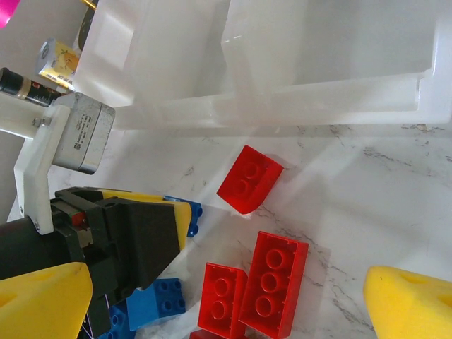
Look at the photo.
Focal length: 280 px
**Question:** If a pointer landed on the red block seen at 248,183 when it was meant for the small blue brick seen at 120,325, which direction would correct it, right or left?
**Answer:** left

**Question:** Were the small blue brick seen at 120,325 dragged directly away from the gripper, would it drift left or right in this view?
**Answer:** left

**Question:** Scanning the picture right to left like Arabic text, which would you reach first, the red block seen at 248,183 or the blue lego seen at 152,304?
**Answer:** the red block

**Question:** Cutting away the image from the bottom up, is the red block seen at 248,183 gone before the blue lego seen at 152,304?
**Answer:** no

